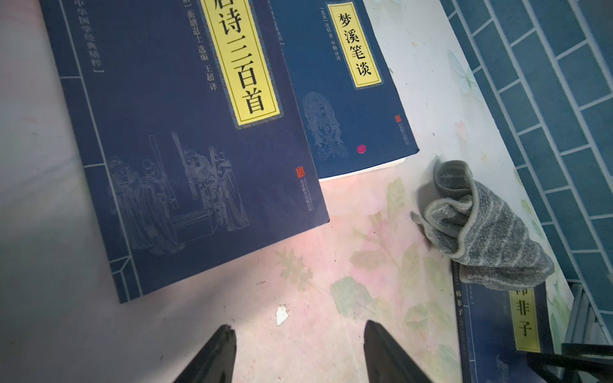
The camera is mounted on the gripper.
| the grey cloth located at column 481, row 225 distance (gripper tips) | 9 in |
